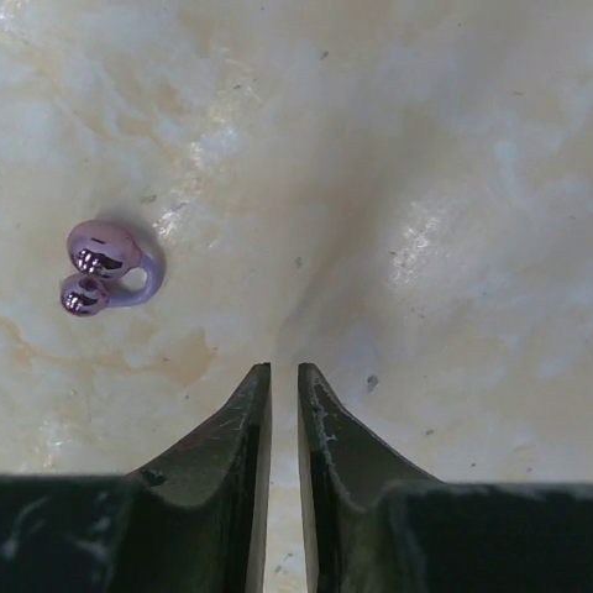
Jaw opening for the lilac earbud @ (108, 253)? 2.4 centimetres
